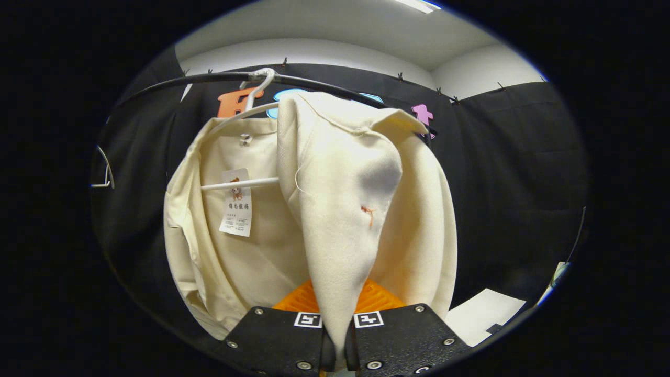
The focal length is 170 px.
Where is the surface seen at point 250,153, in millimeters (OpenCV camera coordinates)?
(-114, -60, 199)

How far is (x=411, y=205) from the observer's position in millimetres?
126

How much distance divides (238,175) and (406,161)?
0.20 metres

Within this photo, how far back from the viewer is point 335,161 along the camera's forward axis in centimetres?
10.4

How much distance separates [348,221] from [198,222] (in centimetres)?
20.5

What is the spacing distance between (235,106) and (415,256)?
39.93 inches

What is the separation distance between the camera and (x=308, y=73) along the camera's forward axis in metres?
0.76

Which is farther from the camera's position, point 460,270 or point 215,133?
point 460,270

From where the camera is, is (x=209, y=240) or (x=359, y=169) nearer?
(x=359, y=169)

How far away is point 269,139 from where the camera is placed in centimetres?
20.4

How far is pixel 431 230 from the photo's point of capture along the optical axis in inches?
4.31

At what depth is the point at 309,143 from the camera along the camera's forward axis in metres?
0.11

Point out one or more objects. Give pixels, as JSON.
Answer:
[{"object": "empty hanger", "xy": [102, 167]}, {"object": "white sheet", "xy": [487, 314]}]

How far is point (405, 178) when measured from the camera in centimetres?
13.1

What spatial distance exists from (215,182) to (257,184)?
3.25 inches

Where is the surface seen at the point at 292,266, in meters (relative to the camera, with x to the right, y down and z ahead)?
(-0.061, 0.117, 0.206)

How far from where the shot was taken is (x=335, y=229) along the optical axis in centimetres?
9.0

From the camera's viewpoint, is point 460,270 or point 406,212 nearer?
point 406,212
